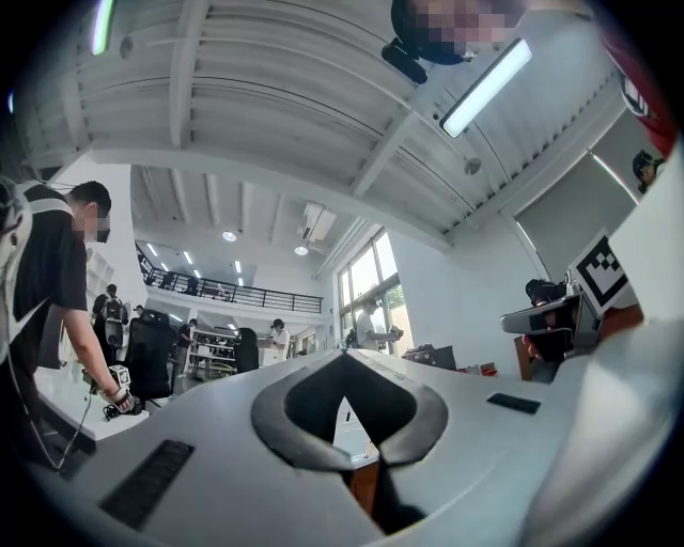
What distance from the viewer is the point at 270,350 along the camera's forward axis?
2.249m

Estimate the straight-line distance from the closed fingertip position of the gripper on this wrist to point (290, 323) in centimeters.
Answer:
738.3

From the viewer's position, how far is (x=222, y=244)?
253.37 inches

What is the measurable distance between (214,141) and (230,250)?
6626 millimetres

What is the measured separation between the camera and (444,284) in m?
2.724

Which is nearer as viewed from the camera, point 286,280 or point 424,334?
point 424,334

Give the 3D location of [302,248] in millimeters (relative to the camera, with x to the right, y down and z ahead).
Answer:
(-1660, -900, 6650)

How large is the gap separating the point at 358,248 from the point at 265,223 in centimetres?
426.8

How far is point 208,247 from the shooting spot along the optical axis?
6020 mm

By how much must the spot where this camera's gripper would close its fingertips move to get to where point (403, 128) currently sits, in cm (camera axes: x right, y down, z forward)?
(53.4, -131.5, 101.3)

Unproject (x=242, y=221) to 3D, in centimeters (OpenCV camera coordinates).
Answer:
(-443.3, -212.8, 633.9)

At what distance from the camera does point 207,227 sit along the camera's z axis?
6.257m

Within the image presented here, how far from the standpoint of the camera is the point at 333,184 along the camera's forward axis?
1.716 metres

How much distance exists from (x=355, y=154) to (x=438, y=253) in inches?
95.55

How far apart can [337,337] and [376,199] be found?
5.542 meters

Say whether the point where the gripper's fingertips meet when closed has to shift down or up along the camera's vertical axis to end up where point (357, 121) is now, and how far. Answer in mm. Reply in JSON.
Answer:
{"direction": "up", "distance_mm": 1486}

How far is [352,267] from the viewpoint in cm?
681.1

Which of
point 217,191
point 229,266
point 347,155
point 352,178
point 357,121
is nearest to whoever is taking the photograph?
point 357,121

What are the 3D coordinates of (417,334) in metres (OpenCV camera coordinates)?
(1.537, 1.345, 3.035)

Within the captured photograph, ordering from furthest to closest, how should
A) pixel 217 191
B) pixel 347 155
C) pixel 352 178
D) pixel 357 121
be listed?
1. pixel 217 191
2. pixel 352 178
3. pixel 347 155
4. pixel 357 121

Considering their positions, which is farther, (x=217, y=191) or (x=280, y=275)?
(x=280, y=275)

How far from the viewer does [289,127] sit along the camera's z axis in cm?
123.1

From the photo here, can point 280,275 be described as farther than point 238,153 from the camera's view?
Yes

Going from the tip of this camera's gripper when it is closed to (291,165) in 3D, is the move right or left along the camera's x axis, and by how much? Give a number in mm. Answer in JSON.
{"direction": "left", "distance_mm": 563}

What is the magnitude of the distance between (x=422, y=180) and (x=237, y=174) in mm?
2145

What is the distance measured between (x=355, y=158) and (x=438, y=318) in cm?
292.4

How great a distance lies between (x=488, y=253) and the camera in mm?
2041
